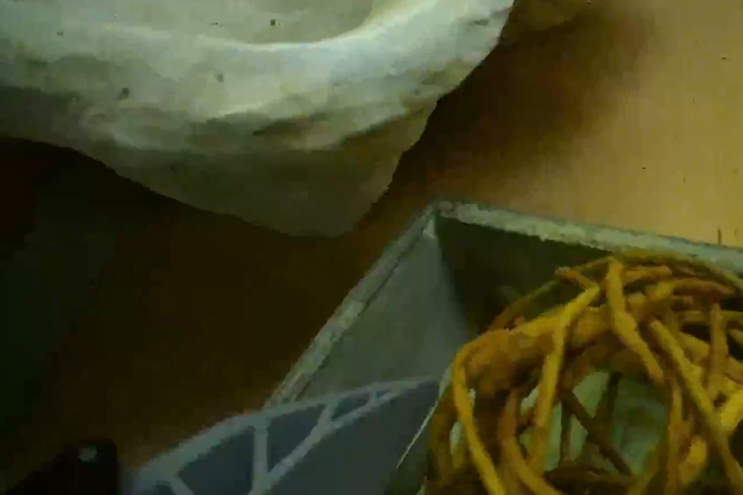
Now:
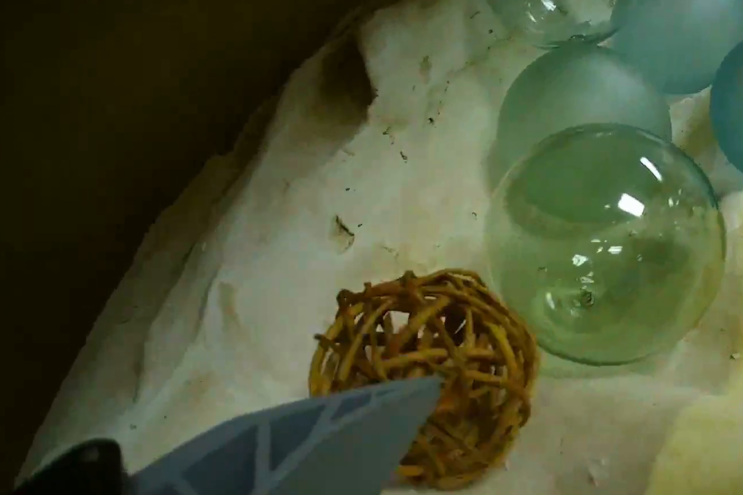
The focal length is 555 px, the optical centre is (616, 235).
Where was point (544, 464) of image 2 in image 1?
[328, 20]
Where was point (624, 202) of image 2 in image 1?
out of view
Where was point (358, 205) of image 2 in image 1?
out of view
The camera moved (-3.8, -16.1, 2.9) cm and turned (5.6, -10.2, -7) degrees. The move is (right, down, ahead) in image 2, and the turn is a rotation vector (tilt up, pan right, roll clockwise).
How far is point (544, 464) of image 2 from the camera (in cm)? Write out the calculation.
In image 1: (328, 20)
Lens distortion: too large to triangulate
Depth ~ 20.4 cm
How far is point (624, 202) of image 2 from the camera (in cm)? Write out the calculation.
In image 1: out of view, so can't triangulate
Depth ~ 22.2 cm
